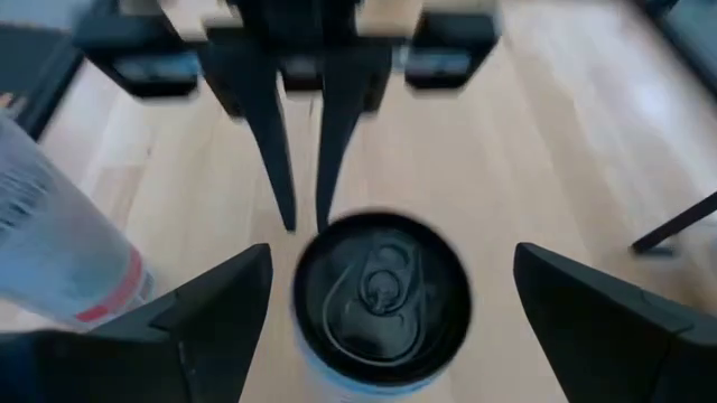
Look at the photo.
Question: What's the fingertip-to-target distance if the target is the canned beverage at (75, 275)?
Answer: I estimate 16cm.

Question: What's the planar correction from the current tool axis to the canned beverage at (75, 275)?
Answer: It's 15cm left and 4cm down.

